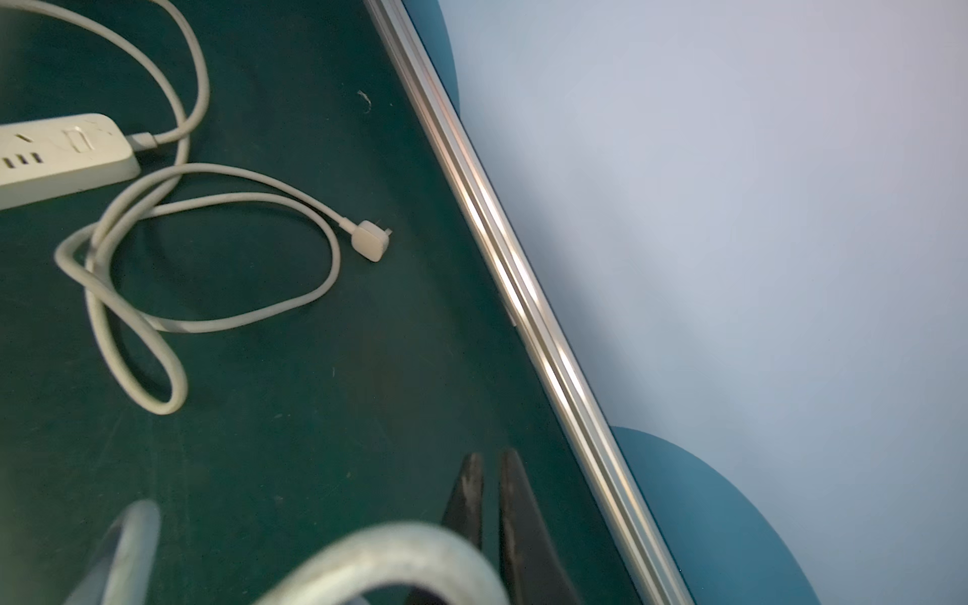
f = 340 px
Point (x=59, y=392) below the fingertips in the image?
no

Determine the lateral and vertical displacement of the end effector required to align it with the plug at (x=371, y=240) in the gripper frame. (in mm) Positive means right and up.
(-120, -30)

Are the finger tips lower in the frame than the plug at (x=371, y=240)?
yes

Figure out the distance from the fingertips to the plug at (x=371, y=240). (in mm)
297

